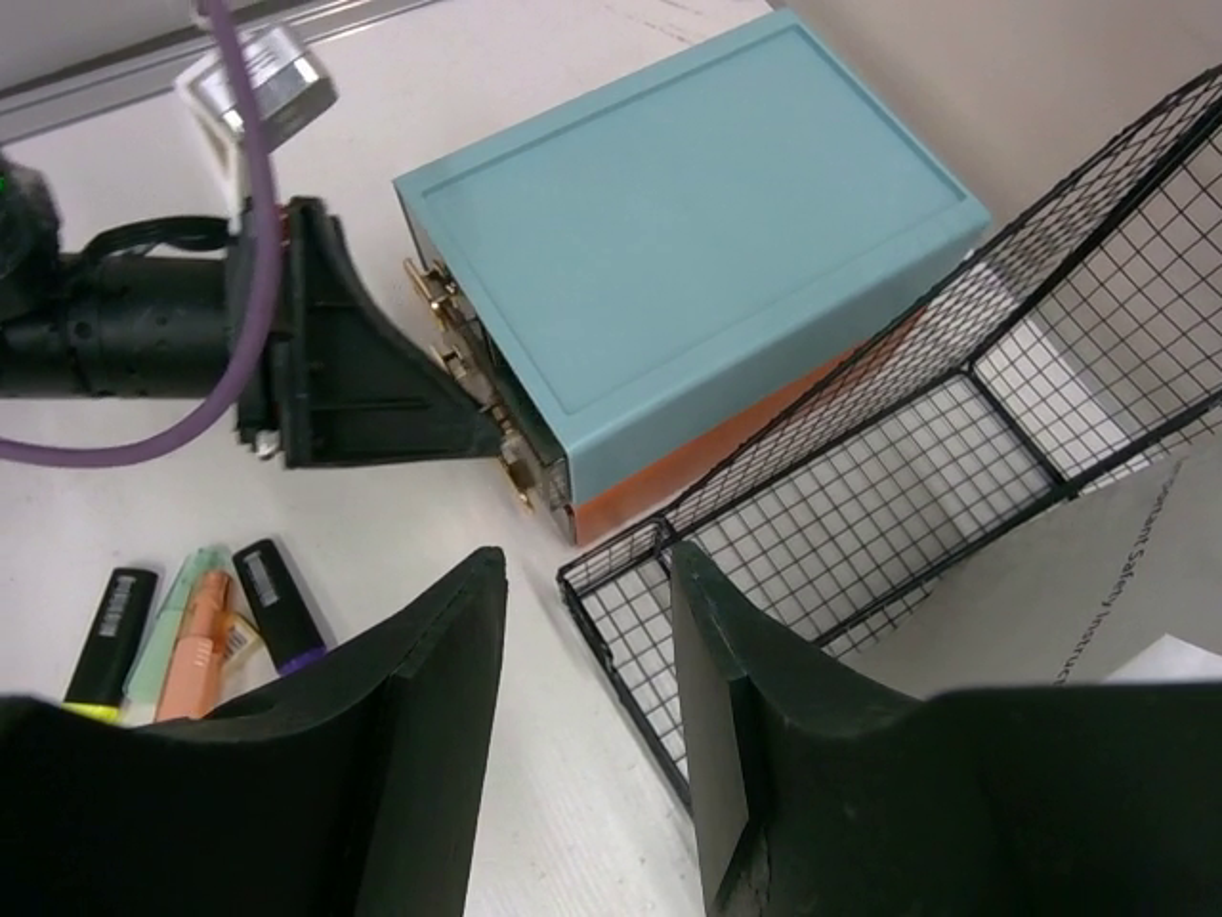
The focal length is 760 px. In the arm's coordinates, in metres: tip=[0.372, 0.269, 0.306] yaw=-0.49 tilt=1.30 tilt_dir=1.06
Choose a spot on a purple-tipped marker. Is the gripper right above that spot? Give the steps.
Purple-tipped marker: pixel (291, 635)
Going straight down, the gripper lands at: (574, 714)
Offset right in the image ≈ -0.151 m
Offset up in the image ≈ 0.039 m
Image right, in the arm's axes = (cos(yaw), sin(yaw)) = (cos(-0.49), sin(-0.49)) = (0.882, -0.471)
Image up, in the arm's axes = (-sin(yaw), cos(yaw)) = (0.471, 0.882)
Move = offset right · image right + offset up · image up = -0.151 · (0.882, -0.471) + 0.039 · (0.471, 0.882) = (-0.115, 0.106) m
Target = tip + move = (0.372, 0.269) + (-0.115, 0.106) = (0.257, 0.375) m
Length of the move = √((-0.115)² + 0.106²) = 0.156 m
Lined up (within 0.02 m)? 0.156 ≥ 0.02, so no
